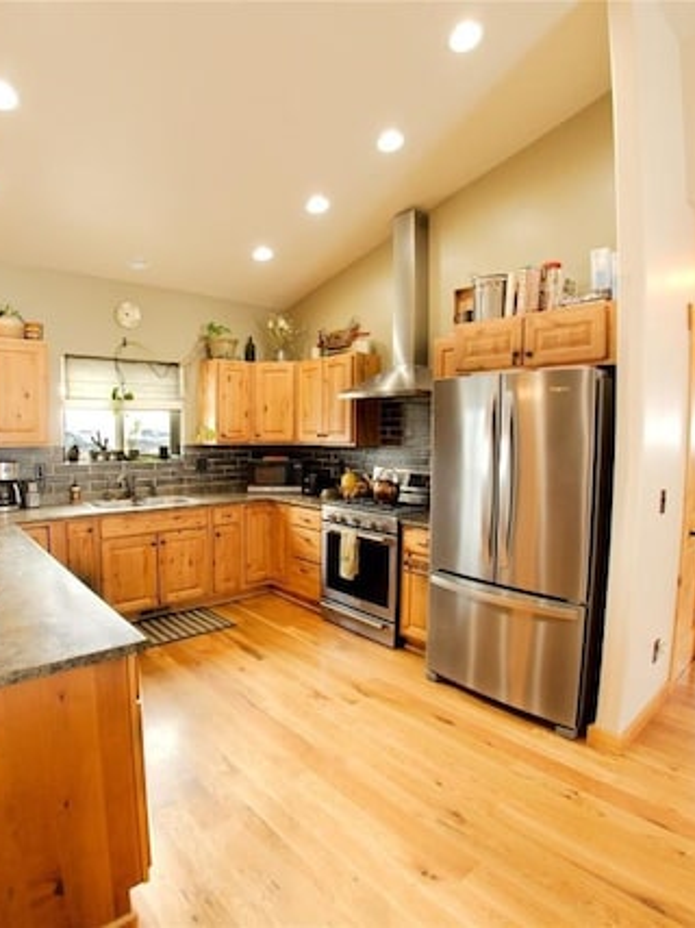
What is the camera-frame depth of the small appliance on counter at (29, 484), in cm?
410.2
